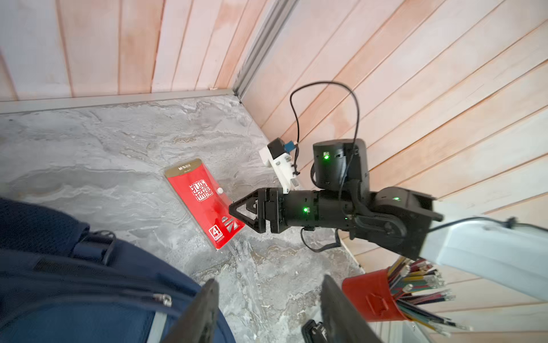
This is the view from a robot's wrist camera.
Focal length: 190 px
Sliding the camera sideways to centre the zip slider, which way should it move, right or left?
left

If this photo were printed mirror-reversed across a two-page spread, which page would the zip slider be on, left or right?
right

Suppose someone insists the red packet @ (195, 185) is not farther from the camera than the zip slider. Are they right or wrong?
wrong

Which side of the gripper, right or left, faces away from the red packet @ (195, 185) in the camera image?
right

